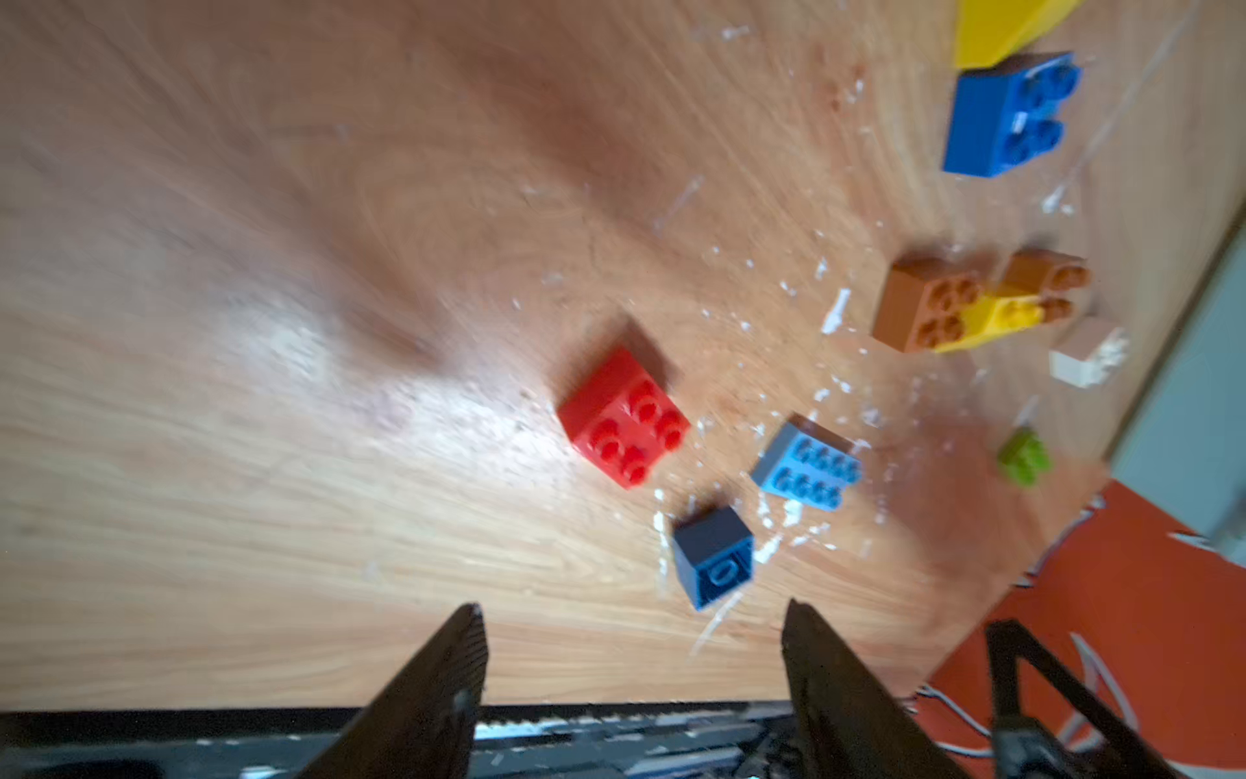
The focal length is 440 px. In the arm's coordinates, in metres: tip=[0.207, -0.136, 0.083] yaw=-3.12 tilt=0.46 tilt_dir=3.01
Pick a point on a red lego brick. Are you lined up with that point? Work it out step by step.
Red lego brick: pixel (620, 417)
Going straight down, the gripper lands at: (540, 436)
Gap right in the image ≈ 0.021 m
Gap up in the image ≈ 0.014 m
Image right, in the arm's axes = (cos(yaw), sin(yaw)) = (cos(-3.12), sin(-3.12)) = (-1.000, -0.022)
Image up, in the arm's axes = (-sin(yaw), cos(yaw)) = (0.022, -1.000)
Move = gap right * image right + gap up * image up = 0.021 * (-1.000, -0.022) + 0.014 * (0.022, -1.000) = (-0.021, -0.014) m
Target = tip + move = (0.207, -0.136) + (-0.021, -0.014) = (0.186, -0.150) m
Length of the move = sqrt((-0.021)^2 + (-0.014)^2) = 0.025 m
Lined up (within 0.02 m)? 0.025 >= 0.02, so no
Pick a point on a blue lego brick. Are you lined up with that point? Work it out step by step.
Blue lego brick: pixel (1006, 128)
Going straight down, the gripper lands at: (540, 436)
Gap right in the image ≈ 0.172 m
Gap up in the image ≈ 0.084 m
Image right, in the arm's axes = (cos(yaw), sin(yaw)) = (cos(-3.12), sin(-3.12)) = (-1.000, -0.022)
Image up, in the arm's axes = (-sin(yaw), cos(yaw)) = (0.022, -1.000)
Move = gap right * image right + gap up * image up = 0.172 * (-1.000, -0.022) + 0.084 * (0.022, -1.000) = (-0.170, -0.088) m
Target = tip + move = (0.207, -0.136) + (-0.170, -0.088) = (0.037, -0.224) m
Length of the move = sqrt((-0.170)^2 + (-0.088)^2) = 0.191 m
Lined up (within 0.02 m)? 0.191 >= 0.02, so no
